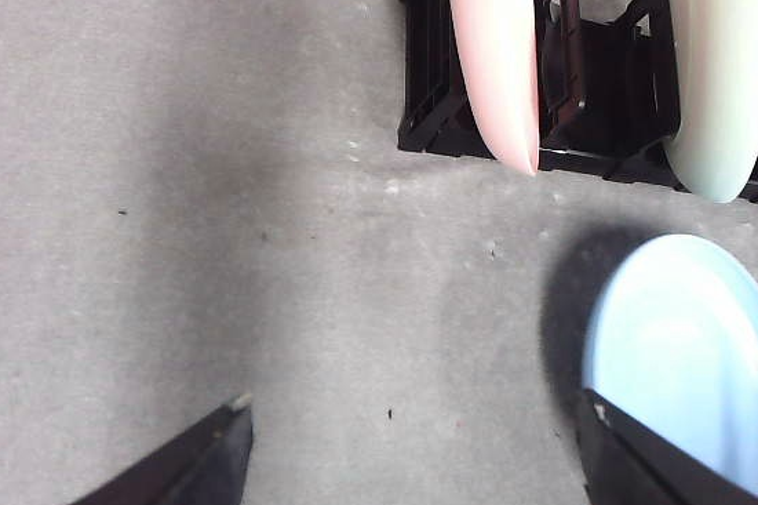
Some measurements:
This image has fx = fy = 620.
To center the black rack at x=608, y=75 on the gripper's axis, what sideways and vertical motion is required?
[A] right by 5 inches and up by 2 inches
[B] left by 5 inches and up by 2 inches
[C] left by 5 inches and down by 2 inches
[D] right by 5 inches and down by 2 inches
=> A
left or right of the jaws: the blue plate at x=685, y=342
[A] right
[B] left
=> A
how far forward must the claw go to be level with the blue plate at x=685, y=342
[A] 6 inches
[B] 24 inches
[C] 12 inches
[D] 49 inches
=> C
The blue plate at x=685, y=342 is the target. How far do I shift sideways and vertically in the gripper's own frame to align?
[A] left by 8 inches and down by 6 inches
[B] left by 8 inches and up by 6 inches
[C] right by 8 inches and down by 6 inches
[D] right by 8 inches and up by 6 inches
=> C
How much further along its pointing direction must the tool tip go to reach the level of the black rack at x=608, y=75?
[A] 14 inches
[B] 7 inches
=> A
